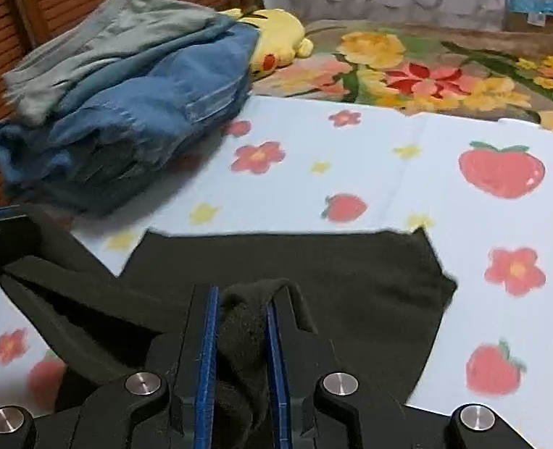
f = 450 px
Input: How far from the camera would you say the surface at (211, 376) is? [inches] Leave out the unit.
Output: 3.4
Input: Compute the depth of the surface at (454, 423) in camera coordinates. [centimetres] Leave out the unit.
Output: 7.2
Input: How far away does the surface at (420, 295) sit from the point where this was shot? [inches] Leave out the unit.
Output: 10.2
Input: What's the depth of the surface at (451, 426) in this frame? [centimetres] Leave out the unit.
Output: 7.3
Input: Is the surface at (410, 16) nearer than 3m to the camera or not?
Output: Yes.
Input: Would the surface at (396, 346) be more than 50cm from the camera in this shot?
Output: No.
